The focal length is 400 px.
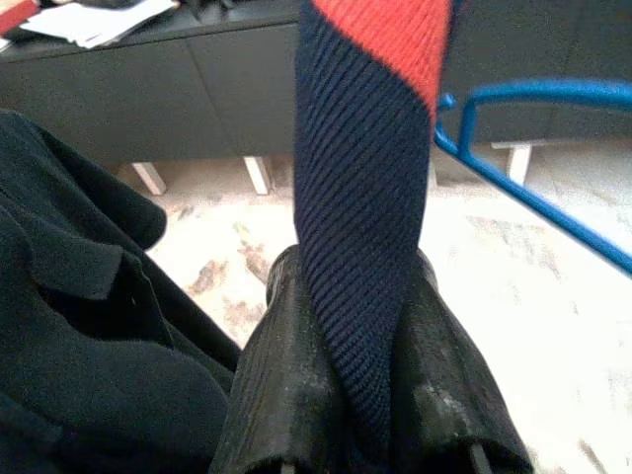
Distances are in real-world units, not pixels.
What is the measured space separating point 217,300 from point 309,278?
1.008 metres

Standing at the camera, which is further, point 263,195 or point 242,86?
point 263,195

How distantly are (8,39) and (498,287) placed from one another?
1.326 meters

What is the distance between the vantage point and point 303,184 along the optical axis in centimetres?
6.1

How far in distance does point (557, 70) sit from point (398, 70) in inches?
33.49

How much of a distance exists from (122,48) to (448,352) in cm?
101.1

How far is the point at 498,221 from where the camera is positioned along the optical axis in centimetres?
101.4

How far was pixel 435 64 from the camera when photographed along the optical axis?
5.8cm

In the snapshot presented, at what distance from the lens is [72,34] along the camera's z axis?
33.36 inches

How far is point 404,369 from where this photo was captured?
0.191ft

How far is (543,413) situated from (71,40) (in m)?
1.211

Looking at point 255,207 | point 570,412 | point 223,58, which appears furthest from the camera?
point 255,207

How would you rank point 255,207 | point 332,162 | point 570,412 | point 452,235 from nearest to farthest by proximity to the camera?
1. point 332,162
2. point 570,412
3. point 452,235
4. point 255,207

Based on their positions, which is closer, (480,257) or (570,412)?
(570,412)

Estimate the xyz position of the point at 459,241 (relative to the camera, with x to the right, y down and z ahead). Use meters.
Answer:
(0.352, 0.013, 0.999)

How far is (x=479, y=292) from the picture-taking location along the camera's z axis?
2.945ft

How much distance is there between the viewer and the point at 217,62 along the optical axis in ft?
2.785

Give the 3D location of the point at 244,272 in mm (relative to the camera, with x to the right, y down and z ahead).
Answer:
(-202, 95, 1064)

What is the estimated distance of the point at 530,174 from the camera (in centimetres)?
109.2

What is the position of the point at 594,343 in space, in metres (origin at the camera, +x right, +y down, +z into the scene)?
(0.542, 0.211, 0.777)

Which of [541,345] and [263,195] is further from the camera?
[263,195]

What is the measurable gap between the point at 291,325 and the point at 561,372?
0.870 metres

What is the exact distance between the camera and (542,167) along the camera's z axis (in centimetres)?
110.0
